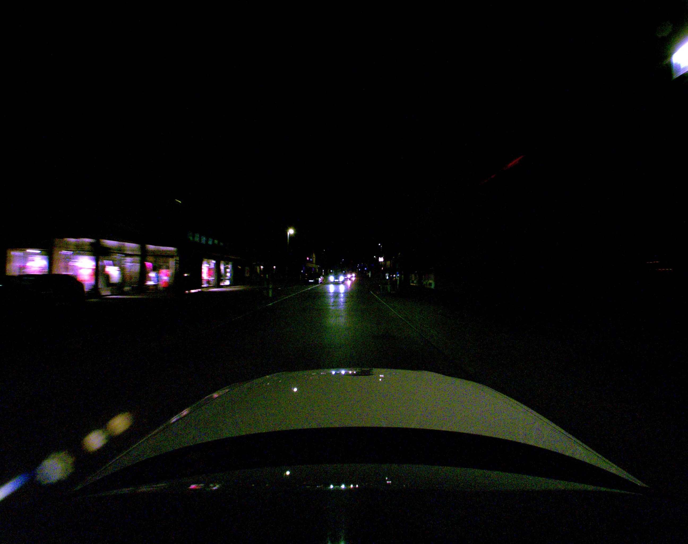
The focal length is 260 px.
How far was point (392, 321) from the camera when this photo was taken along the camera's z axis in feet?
26.7

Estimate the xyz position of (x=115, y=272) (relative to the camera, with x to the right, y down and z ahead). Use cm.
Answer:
(-1603, 12, 1772)

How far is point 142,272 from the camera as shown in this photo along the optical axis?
667 inches

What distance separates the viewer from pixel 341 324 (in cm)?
770

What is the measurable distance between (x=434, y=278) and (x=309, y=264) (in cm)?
3104

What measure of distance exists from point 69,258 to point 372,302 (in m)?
17.4

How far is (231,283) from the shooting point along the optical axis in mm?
24758

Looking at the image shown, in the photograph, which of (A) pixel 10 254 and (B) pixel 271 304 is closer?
(B) pixel 271 304

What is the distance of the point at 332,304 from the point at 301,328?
18.0 ft

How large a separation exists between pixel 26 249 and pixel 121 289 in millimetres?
4942

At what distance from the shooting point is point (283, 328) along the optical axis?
7.22 meters

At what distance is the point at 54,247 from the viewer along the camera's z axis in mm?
14207

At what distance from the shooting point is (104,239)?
14418 millimetres

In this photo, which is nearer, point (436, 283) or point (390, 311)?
point (390, 311)

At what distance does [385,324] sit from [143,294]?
55.6 feet

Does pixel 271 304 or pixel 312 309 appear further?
pixel 271 304

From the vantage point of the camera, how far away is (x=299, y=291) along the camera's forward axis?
66.9ft

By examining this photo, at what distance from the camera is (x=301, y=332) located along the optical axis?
676 cm

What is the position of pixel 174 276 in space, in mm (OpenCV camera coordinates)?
(-11750, 434, 17344)

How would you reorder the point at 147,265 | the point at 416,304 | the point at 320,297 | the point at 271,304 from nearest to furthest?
1. the point at 416,304
2. the point at 271,304
3. the point at 320,297
4. the point at 147,265

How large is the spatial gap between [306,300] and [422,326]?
8465 millimetres

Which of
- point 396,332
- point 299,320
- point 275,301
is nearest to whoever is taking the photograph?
point 396,332

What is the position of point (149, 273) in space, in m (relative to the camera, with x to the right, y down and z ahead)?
(-13.24, 0.17, 17.11)
